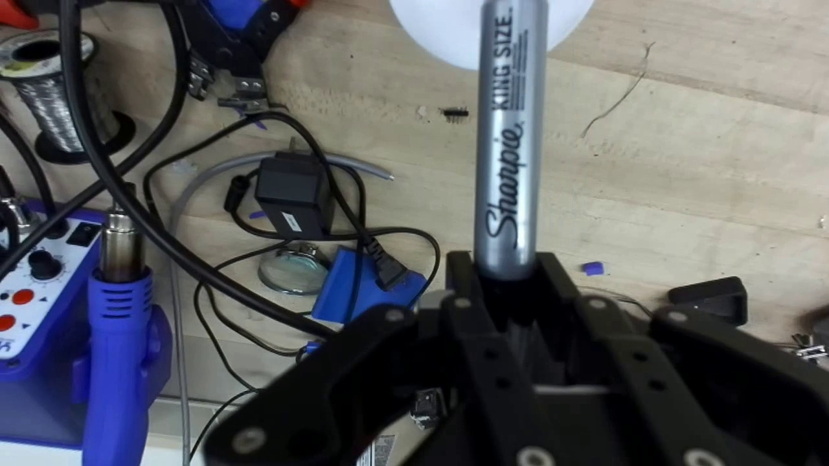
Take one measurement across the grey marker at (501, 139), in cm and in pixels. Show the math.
Actual span ≈ 2.0 cm
Edge pixels: (477, 138), (541, 141)
Span in the image = √((541 − 477)² + (141 − 138)²) = 64 px
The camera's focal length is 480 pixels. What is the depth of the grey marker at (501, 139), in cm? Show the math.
Depth = focal length × actual span ÷ span in the image = 480 × 2.0 ÷ 64 = 15.0 cm
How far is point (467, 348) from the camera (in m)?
0.10
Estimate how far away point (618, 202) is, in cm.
33.9
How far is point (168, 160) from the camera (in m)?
0.33
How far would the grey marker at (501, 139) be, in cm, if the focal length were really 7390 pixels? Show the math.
Depth = focal length × actual span ÷ span in the image = 7390 × 2.0 ÷ 64 = 230.9 cm
